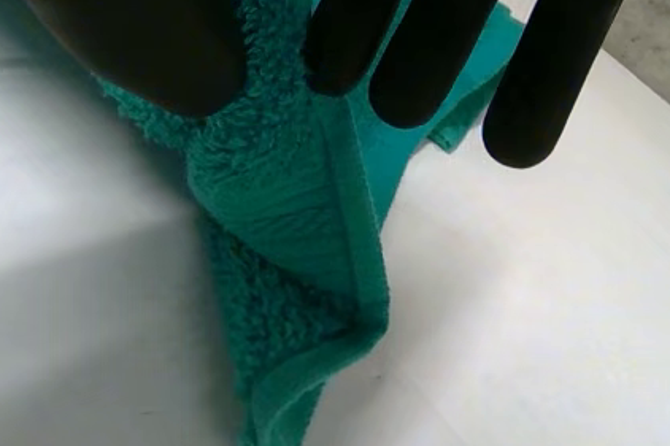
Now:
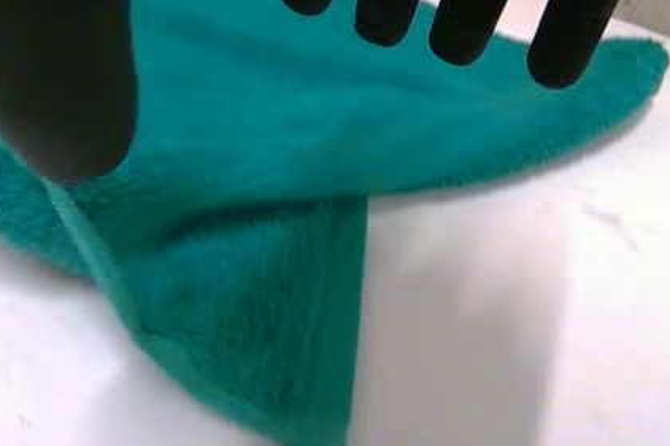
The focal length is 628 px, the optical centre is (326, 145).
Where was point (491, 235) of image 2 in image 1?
[665, 391]
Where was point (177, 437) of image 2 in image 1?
out of view
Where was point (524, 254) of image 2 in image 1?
out of view
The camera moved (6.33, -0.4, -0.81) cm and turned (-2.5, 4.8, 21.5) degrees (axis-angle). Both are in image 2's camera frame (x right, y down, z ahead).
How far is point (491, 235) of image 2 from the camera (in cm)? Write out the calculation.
In image 1: (665, 391)
Lens distortion: small
Corrected for the turn = (665, 391) rotated by (2.5, -4.8, -21.5) degrees = (654, 227)
Shift in x = 654 − 491 = 163 px
Pixels from centre = 654 − 326 = 328 px
Depth = (focal length × move right − pixels from centre × move ahead) ÷ shift = (628 × 6.33 − 328 × (-0.81)) ÷ 163 = (3975.24 − (-265.68)) ÷ 163 = 4240.92 ÷ 163 = 26.0 cm
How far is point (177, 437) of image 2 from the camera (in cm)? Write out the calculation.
In image 1: out of view, so can't triangulate
Depth ≈ 15.4 cm
